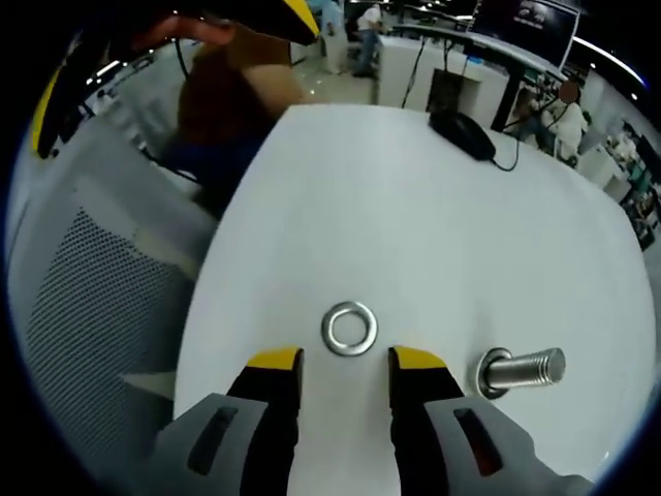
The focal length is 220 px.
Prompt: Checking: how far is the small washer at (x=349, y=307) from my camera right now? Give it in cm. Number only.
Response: 14.1

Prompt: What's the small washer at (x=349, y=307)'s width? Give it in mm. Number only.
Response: 36

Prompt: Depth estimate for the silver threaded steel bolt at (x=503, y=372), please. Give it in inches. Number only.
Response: 3.4

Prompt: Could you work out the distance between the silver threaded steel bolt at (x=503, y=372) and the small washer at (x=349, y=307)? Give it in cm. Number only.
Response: 11.0

